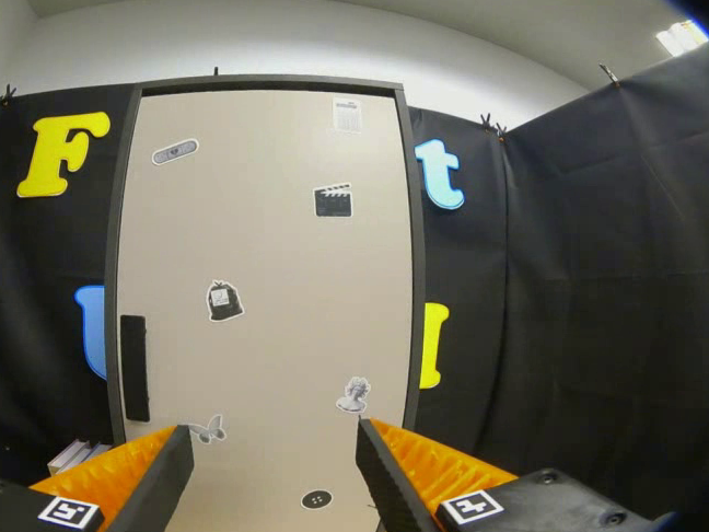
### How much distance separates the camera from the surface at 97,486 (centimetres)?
Roughly 6.8 centimetres from the viewpoint.

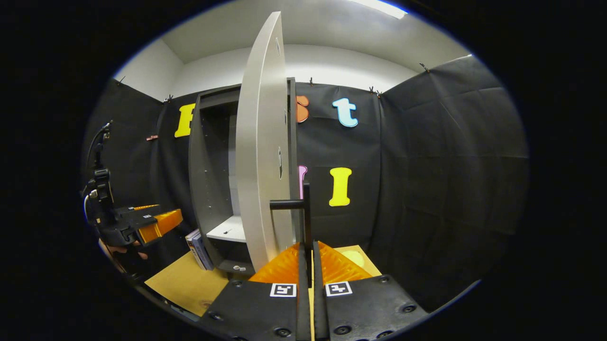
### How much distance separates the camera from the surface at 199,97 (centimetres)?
Roughly 37.5 centimetres from the viewpoint.

